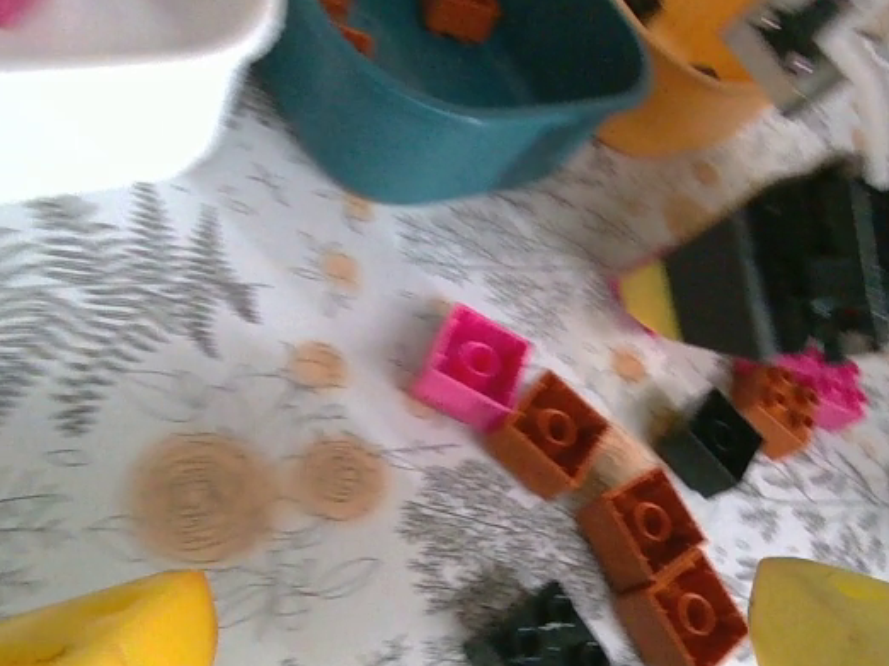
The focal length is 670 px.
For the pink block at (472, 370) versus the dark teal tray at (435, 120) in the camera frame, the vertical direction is down.
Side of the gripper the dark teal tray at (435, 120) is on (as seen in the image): left
